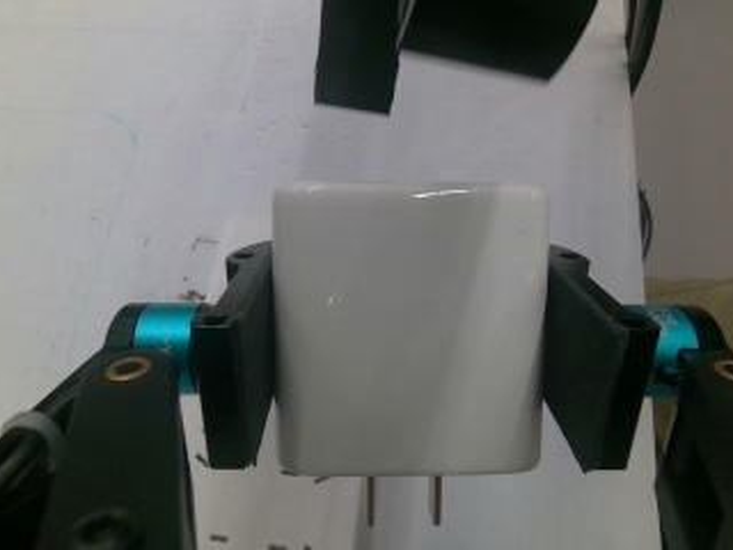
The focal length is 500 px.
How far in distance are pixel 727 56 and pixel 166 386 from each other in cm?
144.0

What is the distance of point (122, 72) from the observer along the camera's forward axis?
33.1cm

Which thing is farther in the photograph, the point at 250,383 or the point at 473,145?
the point at 473,145

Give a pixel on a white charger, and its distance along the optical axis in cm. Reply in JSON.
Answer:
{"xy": [408, 326], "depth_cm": 8.8}

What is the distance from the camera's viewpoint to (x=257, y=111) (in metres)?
0.312

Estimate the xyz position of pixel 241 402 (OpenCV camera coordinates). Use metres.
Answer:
(-0.019, 0.019, 0.075)

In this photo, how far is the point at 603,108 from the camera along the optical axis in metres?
0.297

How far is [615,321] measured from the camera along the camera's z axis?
7.4 cm

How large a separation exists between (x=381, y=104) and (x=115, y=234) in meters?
0.207

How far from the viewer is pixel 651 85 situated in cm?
110.8

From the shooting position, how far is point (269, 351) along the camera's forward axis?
3.48 inches

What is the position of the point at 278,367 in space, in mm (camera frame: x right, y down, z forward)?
(-16, 17, 90)

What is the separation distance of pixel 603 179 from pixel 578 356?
0.757 feet

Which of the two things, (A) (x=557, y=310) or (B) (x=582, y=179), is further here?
(B) (x=582, y=179)

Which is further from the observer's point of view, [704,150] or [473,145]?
[704,150]

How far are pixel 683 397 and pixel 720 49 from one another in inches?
55.26

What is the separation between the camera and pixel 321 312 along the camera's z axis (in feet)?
0.287

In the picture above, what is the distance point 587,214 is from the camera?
0.898 ft
